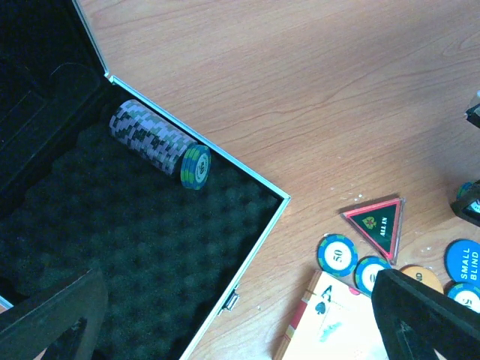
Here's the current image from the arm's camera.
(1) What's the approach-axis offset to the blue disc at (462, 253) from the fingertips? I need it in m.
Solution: Something like 0.164m.
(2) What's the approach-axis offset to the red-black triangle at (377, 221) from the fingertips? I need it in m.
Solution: Something like 0.178m.
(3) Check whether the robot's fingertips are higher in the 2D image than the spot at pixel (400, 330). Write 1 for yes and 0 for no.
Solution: 1.
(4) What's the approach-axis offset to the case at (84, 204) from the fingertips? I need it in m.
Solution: Something like 0.155m.
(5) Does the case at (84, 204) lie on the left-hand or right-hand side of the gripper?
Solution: Left, no doubt.
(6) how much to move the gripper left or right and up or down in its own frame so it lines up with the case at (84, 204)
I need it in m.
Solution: Shift 0.139m left and 0.057m down.
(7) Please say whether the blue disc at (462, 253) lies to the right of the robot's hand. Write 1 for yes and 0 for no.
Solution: 1
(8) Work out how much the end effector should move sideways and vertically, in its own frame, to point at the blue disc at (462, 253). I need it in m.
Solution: Move the gripper 0.224m right and 0.116m down.
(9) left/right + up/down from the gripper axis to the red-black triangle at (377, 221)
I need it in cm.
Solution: You'd move 13.9cm right and 8.8cm down.
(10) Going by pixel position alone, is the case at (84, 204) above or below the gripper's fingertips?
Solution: In the 2D image, the case at (84, 204) is above the gripper's fingertips.
